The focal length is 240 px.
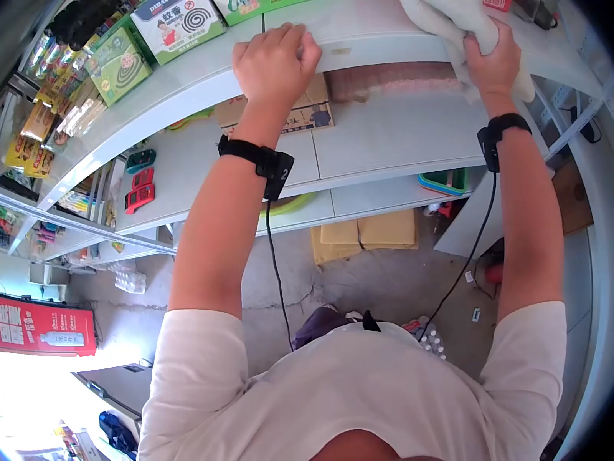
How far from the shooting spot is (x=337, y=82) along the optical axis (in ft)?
2.150

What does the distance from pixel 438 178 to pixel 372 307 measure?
86.6 centimetres

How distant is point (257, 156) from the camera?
258 mm

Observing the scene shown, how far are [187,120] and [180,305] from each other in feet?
2.777

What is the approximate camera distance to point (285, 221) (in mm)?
974

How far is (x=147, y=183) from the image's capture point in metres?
0.750

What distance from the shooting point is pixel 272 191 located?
319 mm

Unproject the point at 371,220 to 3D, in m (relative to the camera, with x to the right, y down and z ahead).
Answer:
(0.379, -0.056, 1.341)

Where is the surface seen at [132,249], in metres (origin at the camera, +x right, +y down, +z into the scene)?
(-1.134, 0.134, 1.229)

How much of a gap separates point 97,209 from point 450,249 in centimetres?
190.6

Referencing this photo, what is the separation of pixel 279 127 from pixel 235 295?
0.208m

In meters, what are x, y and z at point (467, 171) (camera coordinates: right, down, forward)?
(0.654, -0.233, 0.773)

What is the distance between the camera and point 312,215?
99.1 centimetres

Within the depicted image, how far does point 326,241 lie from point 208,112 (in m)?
0.919

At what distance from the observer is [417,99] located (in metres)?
0.581

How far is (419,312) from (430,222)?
575mm

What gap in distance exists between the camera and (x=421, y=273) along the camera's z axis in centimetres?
137.2

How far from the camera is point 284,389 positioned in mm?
216
